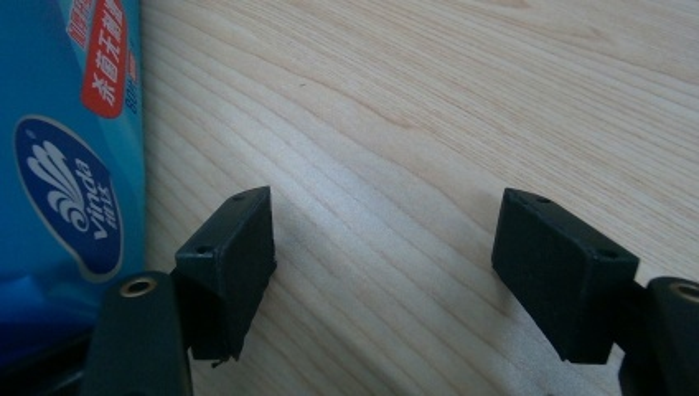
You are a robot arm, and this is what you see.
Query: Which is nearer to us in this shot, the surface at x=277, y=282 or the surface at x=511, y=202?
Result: surface at x=511, y=202
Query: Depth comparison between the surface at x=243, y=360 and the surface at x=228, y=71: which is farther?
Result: surface at x=228, y=71
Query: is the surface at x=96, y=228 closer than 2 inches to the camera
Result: No
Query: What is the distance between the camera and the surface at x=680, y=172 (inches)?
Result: 4.7
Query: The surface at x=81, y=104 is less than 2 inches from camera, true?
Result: No
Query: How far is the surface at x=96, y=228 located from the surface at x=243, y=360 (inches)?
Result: 1.9
